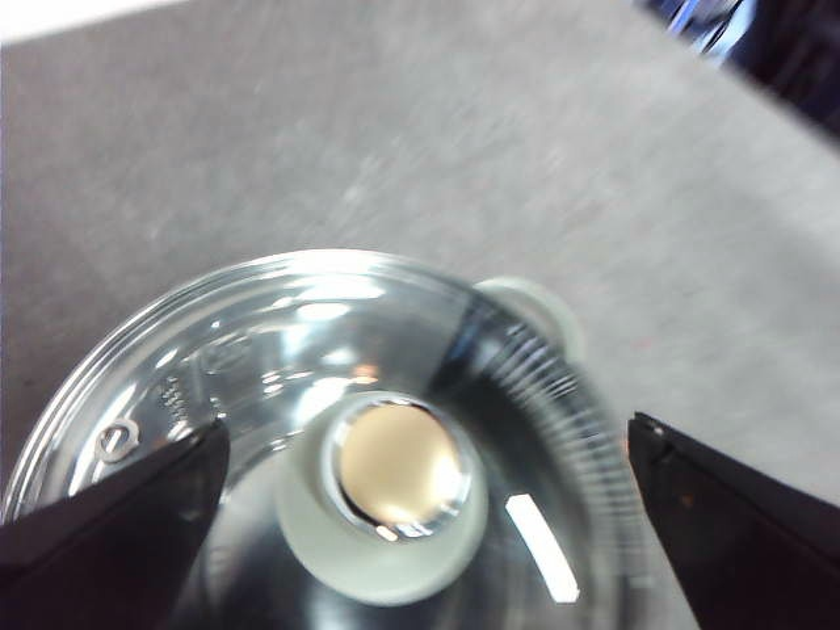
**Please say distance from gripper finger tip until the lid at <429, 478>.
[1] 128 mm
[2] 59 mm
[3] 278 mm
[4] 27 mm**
[2]

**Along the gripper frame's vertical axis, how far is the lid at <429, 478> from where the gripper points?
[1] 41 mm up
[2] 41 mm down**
[2]

